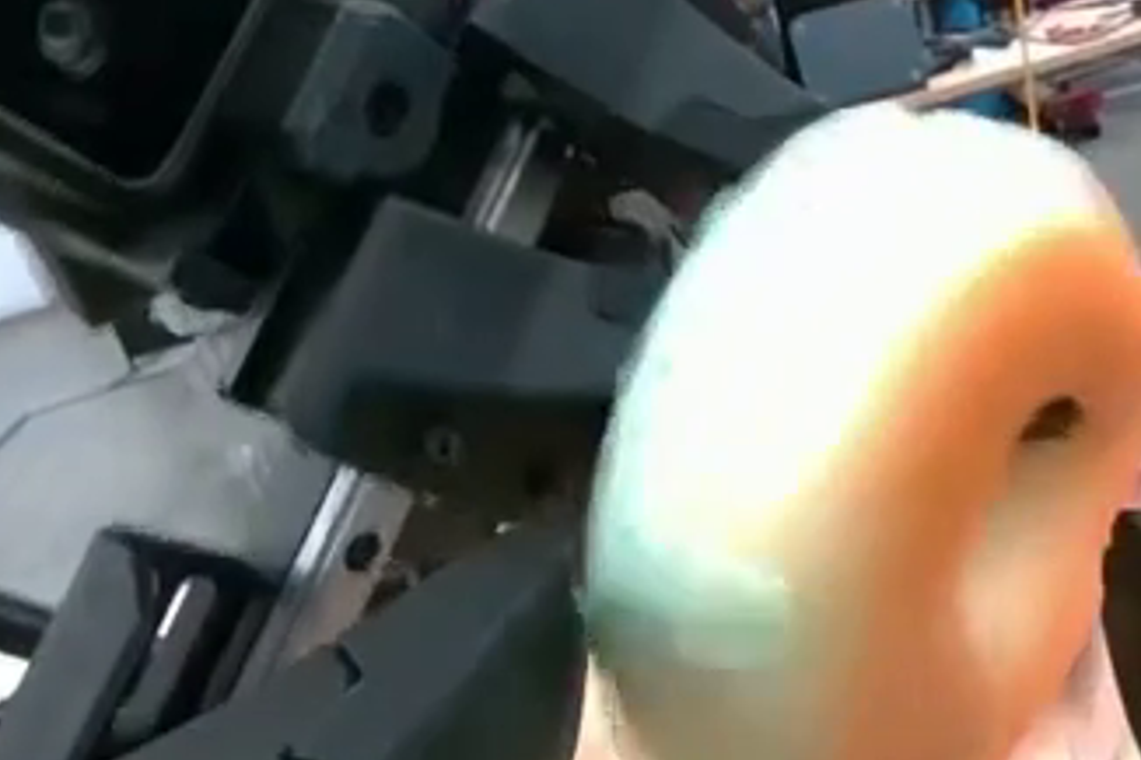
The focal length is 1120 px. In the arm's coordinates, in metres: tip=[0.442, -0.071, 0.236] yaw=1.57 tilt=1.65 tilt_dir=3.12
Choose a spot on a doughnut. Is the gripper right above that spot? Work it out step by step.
Doughnut: at (887, 488)
Where the gripper would land: (842, 541)
Gap right in the picture ~ 0.005 m
Gap up in the picture ~ -0.021 m, ignoring height (the point only appears above the landing spot because of the viewpoint)
Picture right, in the arm's axes = (cos(yaw), sin(yaw)) = (cos(1.57), sin(1.57)) = (0.001, 1.000)
Picture up, in the arm's axes = (-sin(yaw), cos(yaw)) = (-1.000, 0.001)
Move = gap right * picture right + gap up * picture up = 0.005 * (0.001, 1.000) + (-0.021) * (-1.000, 0.001) = (0.021, 0.005) m
Goal = tip + move = (0.442, -0.071) + (0.021, 0.005) = (0.463, -0.066) m
Length of the move = sqrt(0.021**2 + 0.005**2) = 0.022 m
Lined up (within 0.02 m)? 0.022 >= 0.02, so no
